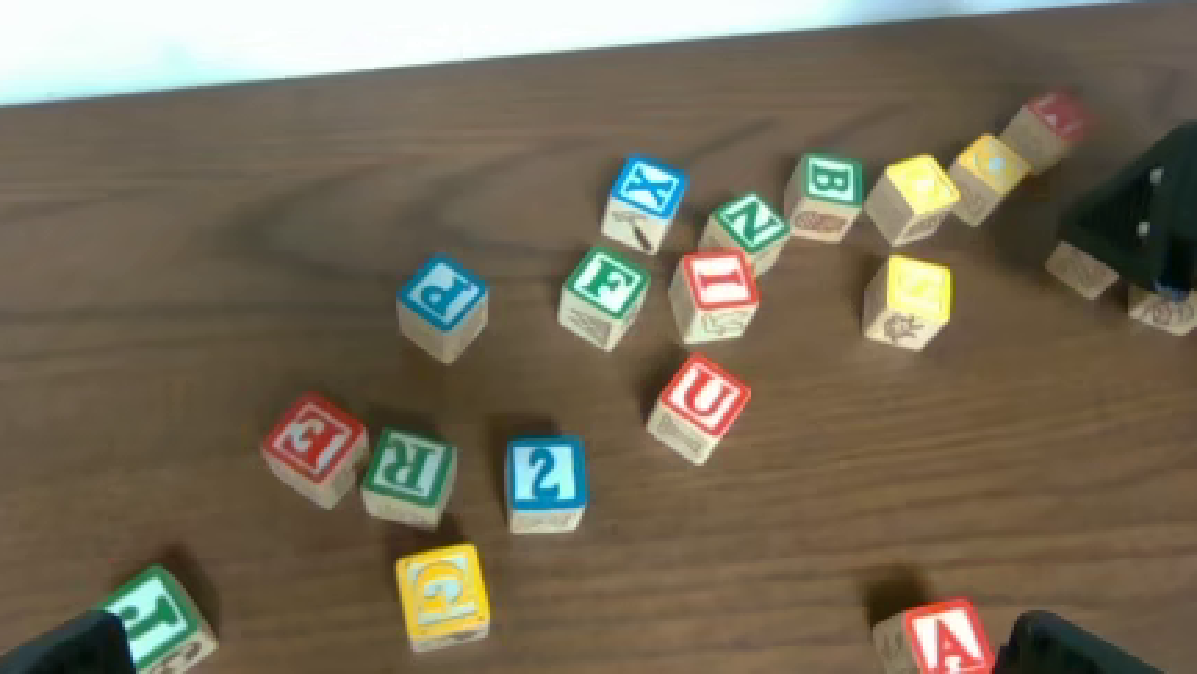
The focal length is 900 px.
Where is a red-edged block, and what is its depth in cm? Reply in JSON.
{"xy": [314, 447], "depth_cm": 35.0}
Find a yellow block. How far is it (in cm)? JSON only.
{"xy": [918, 281], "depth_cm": 41.6}
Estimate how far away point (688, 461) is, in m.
0.396
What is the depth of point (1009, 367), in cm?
43.6
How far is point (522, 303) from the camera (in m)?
0.426
